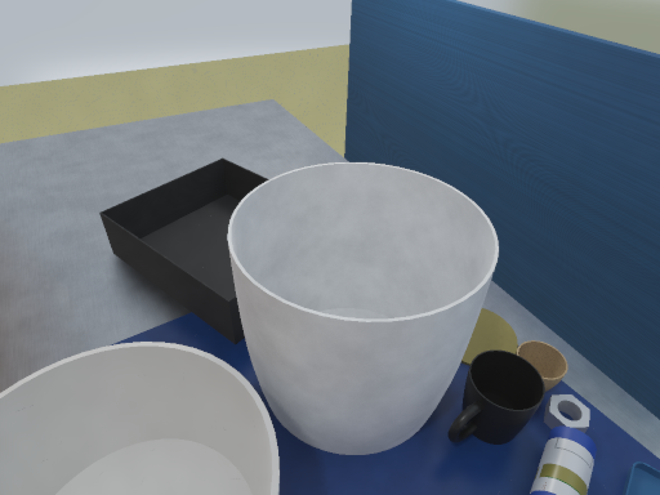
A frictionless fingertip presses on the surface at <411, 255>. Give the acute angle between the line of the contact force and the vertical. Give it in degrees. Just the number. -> 87
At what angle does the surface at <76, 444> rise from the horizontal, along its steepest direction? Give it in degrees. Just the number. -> 79
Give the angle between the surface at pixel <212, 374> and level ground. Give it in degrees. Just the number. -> 86
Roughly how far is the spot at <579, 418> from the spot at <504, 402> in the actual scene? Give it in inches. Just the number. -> 3
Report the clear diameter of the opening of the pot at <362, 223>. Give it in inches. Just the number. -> 9
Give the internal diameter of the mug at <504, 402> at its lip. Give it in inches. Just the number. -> 3
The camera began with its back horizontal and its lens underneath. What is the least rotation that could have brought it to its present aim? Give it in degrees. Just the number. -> 52
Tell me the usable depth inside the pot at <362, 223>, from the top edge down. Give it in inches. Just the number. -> 8
